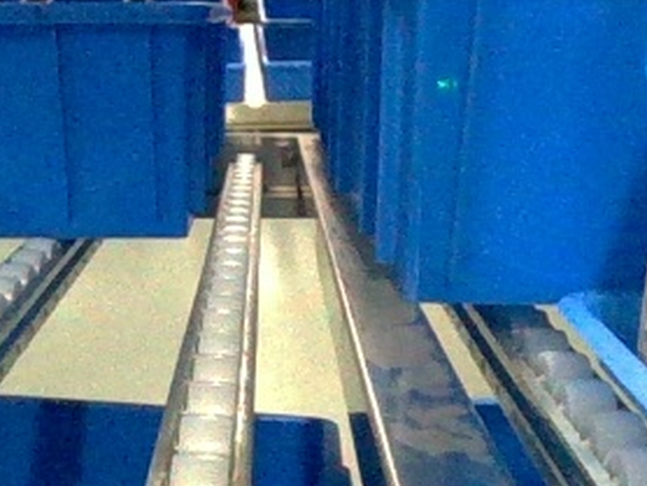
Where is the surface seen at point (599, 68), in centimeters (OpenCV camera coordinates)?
(12.4, -7.8, 44.0)

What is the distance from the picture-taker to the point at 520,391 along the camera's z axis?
18.06 inches

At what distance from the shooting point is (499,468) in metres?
0.335

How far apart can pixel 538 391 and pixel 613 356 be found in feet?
0.241

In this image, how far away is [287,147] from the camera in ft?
3.644

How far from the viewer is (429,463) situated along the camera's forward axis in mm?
337

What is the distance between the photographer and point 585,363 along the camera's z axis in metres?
0.448

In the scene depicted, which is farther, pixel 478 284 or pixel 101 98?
pixel 101 98

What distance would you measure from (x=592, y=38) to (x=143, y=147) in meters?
0.356

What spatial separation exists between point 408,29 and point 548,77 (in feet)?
0.219

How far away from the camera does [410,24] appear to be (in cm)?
43.8

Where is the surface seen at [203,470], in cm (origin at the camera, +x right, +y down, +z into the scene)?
(-4.6, 8.8, 35.1)

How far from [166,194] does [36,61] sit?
0.130 m

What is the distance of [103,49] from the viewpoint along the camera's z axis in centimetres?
66.5

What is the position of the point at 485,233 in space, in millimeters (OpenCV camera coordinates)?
(77, -4, 459)

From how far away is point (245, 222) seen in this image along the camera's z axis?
2.537ft

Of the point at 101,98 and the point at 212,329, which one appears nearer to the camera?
the point at 212,329

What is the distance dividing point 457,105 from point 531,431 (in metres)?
0.152

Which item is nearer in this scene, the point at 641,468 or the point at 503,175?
the point at 641,468

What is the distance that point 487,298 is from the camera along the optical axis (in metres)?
0.469

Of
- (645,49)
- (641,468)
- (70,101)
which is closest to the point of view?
(641,468)

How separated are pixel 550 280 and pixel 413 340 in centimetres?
8.5

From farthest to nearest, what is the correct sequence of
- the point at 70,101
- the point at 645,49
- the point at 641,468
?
the point at 70,101
the point at 645,49
the point at 641,468
